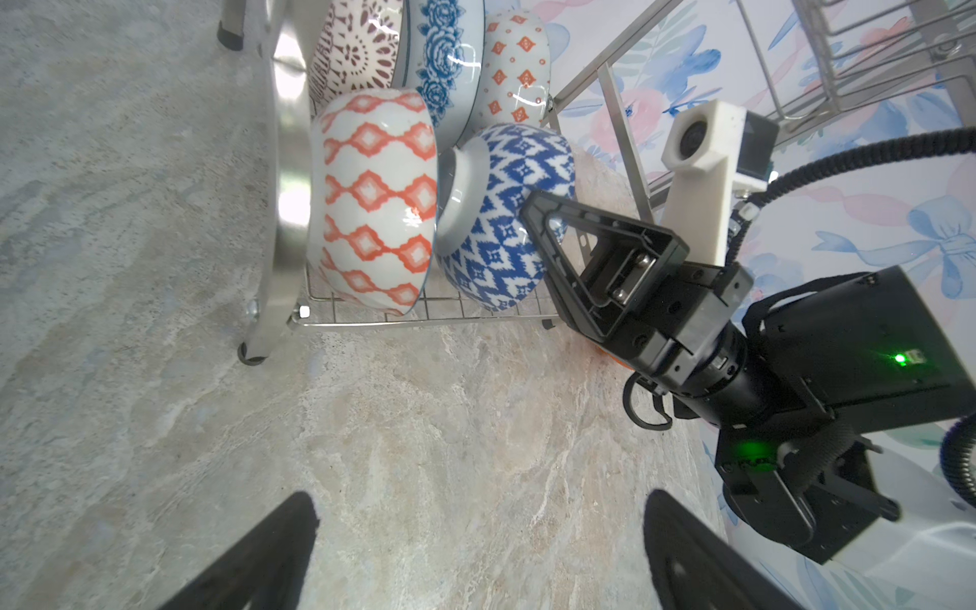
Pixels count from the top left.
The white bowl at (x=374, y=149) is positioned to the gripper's left.
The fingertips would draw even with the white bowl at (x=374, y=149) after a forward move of nine centimetres.
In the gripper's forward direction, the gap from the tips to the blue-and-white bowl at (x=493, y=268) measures twelve centimetres.
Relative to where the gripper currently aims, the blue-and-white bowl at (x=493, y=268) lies one centimetre to the right and two centimetres up.
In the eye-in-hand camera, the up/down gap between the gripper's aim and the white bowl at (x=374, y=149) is eight centimetres up.
